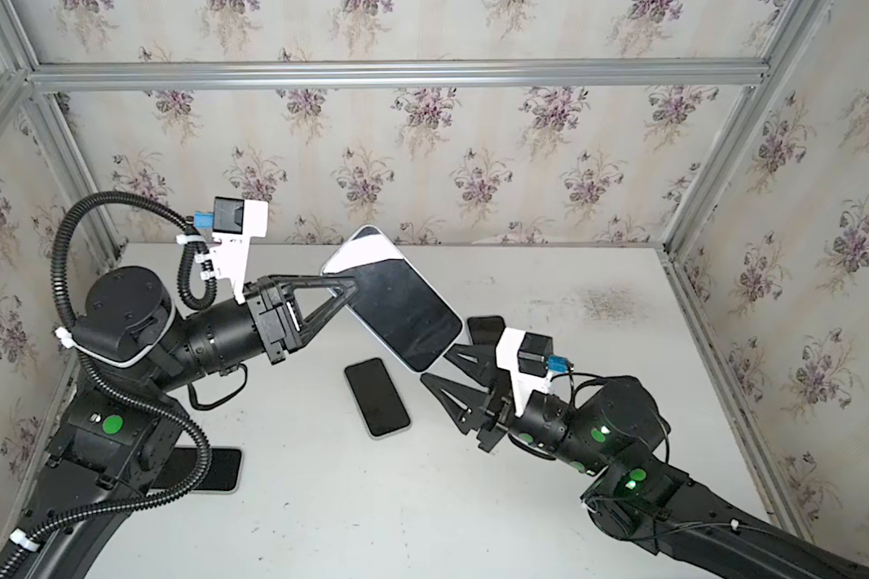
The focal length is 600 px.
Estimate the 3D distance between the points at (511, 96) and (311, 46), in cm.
36.3
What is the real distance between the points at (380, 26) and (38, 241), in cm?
68.7
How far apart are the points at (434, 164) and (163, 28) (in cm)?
53.2
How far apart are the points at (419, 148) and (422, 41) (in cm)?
20.1
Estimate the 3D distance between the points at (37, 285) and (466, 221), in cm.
94.7
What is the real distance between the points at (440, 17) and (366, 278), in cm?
60.6
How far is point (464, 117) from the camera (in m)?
1.10
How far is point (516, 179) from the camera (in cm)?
119.6
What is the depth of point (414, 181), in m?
1.19
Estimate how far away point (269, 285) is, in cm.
49.8
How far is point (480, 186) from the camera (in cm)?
120.4
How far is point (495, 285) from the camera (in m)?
1.19
